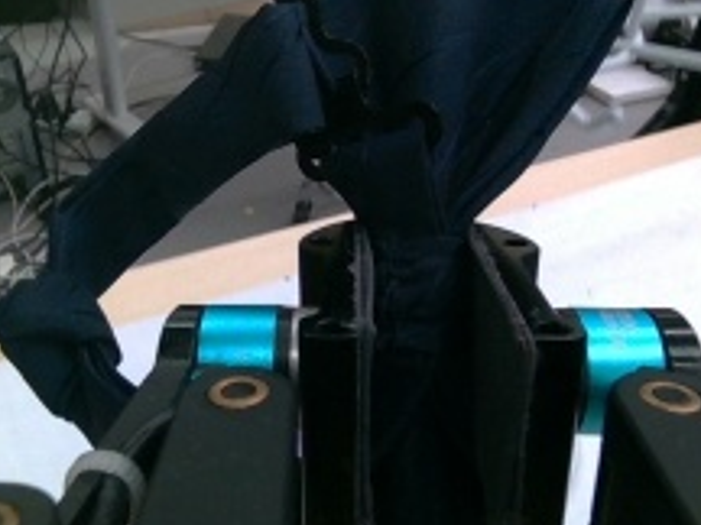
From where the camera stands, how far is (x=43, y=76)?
207.7cm

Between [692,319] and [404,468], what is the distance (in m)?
0.39

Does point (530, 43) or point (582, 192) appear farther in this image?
point (582, 192)

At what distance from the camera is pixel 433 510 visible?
86mm

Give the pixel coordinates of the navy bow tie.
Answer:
(436, 40)

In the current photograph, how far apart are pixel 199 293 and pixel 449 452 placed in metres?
0.36

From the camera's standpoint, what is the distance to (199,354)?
83 millimetres

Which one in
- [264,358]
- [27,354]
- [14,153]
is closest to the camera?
[264,358]

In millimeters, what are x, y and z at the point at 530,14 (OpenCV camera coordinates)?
(22, -30, 84)

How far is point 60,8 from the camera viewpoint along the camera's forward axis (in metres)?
2.51

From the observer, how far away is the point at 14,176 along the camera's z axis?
5.125 ft

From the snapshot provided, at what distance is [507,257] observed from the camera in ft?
0.30

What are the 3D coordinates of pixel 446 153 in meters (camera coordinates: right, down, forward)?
(0.011, -0.013, 0.085)

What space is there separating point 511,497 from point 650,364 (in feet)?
0.07

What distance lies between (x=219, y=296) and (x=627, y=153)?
1.263ft

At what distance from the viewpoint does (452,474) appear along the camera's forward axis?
8.8 cm

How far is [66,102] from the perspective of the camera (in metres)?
1.91
